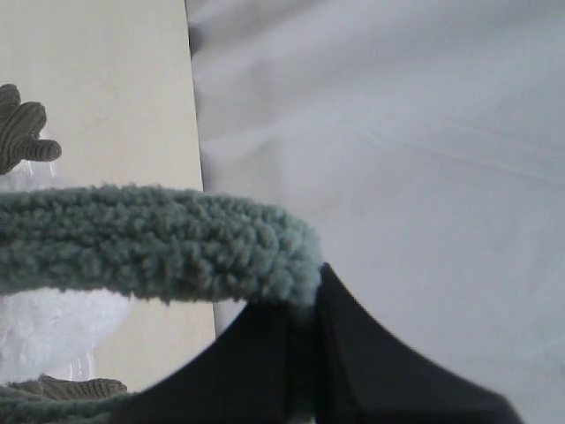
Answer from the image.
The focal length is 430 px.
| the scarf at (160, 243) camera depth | 0.093m |
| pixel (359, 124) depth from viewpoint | 0.494m |
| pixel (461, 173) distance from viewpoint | 0.441m |
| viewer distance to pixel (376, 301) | 0.481m |
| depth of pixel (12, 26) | 0.396m |
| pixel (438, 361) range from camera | 0.452m |
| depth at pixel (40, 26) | 0.420m |
